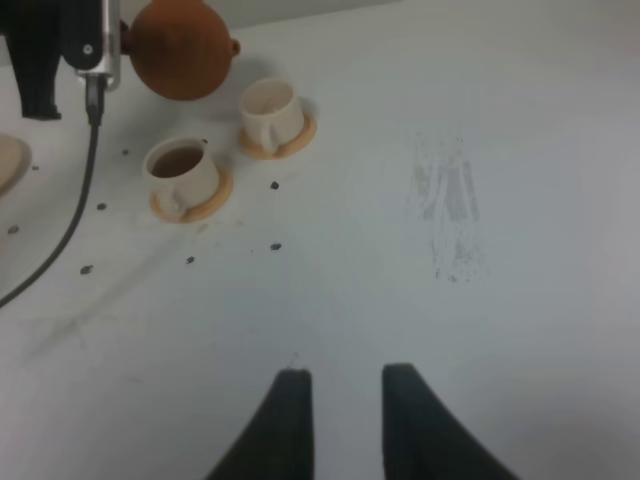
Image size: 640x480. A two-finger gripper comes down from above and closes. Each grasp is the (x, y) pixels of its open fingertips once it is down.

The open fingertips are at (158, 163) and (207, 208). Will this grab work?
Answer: Yes

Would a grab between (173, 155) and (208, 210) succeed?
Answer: Yes

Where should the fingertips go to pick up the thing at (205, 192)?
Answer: [[162, 224], [223, 156]]

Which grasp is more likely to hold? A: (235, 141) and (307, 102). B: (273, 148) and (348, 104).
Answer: A

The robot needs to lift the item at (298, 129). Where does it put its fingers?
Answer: [[239, 142], [307, 104]]

